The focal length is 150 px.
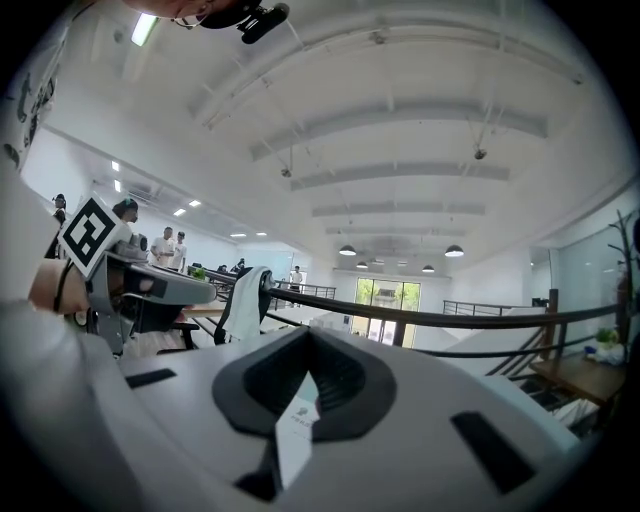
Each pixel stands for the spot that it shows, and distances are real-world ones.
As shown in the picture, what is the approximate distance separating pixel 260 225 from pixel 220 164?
62.45 inches

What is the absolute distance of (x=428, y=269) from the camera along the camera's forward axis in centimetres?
528.7

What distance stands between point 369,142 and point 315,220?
10.653 feet

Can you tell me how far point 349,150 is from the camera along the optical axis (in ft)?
8.853

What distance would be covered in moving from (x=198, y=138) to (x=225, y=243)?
4543 mm

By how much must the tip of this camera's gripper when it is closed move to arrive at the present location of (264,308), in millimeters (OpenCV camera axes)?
(-294, 268, 741)

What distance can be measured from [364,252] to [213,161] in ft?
20.240

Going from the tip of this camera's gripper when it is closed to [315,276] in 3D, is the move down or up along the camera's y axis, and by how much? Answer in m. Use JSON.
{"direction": "down", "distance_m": 0.827}

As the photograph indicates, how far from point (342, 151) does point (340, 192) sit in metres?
1.284

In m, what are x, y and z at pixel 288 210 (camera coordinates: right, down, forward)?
(-0.763, -1.261, 4.203)

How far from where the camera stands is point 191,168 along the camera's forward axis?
199.8cm

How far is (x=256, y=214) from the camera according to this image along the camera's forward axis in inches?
131.05

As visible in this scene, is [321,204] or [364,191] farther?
[321,204]

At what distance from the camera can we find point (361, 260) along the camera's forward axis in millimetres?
6579

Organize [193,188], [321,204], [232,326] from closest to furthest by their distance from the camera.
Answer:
[232,326] → [193,188] → [321,204]

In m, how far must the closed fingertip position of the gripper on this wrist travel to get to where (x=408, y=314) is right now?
0.889

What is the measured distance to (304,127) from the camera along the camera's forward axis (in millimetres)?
2196

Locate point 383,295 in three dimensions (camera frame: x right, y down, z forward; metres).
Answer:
(2.875, 1.728, 5.937)

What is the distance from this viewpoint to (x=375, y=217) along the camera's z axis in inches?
183.69

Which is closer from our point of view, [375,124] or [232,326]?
[232,326]

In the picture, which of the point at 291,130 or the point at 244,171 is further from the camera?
the point at 244,171

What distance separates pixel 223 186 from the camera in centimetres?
258.0

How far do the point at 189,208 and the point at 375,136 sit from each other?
6.029 metres

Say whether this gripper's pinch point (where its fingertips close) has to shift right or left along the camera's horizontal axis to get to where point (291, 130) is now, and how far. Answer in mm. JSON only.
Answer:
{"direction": "left", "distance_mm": 412}

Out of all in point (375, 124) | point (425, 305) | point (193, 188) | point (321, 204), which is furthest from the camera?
point (425, 305)

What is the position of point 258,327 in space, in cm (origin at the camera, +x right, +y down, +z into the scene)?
(-32.9, 42.4, 80.0)

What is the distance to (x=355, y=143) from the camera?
98.76 inches
